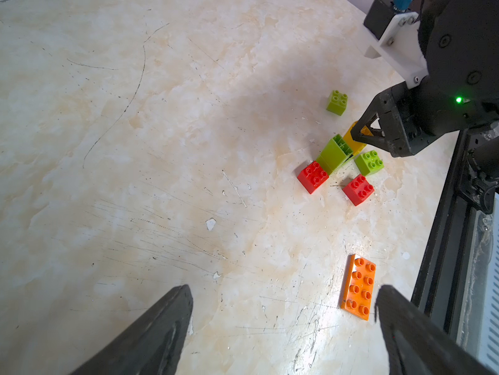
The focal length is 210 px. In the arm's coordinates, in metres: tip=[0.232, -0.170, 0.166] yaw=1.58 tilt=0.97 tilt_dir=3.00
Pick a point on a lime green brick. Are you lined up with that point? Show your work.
Lime green brick: pixel (337, 152)
Going straight down, the gripper lands at: (248, 297)
Gap right in the image ≈ 0.102 m
Gap up in the image ≈ 0.161 m
Image right, in the arm's axes = (cos(yaw), sin(yaw)) = (cos(1.58), sin(1.58)) = (-0.009, 1.000)
Image up, in the arm's axes = (-sin(yaw), cos(yaw)) = (-1.000, -0.009)
Move = gap right · image right + gap up · image up = 0.102 · (-0.009, 1.000) + 0.161 · (-1.000, -0.009) = (-0.162, 0.101) m
Goal = tip + move = (0.232, -0.170) + (-0.162, 0.101) = (0.070, -0.069) m
Distance to move = √((-0.162)² + 0.101²) = 0.191 m
Lined up (within 0.02 m)? 0.191 ≥ 0.02, so no
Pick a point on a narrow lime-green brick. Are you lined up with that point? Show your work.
Narrow lime-green brick: pixel (368, 162)
Going straight down, the gripper lands at: (248, 297)
Gap right in the image ≈ 0.176 m
Gap up in the image ≈ 0.178 m
Image right, in the arm's axes = (cos(yaw), sin(yaw)) = (cos(1.58), sin(1.58)) = (-0.009, 1.000)
Image up, in the arm's axes = (-sin(yaw), cos(yaw)) = (-1.000, -0.009)
Move = gap right · image right + gap up · image up = 0.176 · (-0.009, 1.000) + 0.178 · (-1.000, -0.009) = (-0.180, 0.174) m
Goal = tip + move = (0.232, -0.170) + (-0.180, 0.174) = (0.052, 0.004) m
Distance to move = √((-0.180)² + 0.174²) = 0.250 m
Lined up (within 0.02 m)? 0.250 ≥ 0.02, so no
